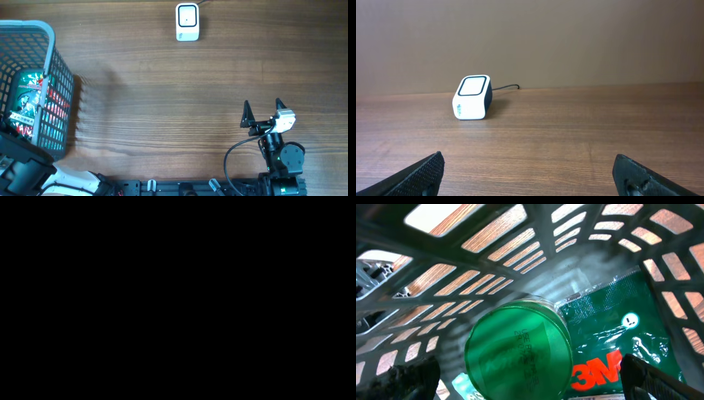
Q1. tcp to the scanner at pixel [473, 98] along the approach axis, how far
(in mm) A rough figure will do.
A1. 353

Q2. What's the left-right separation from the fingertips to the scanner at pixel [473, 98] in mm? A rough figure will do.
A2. left: 148

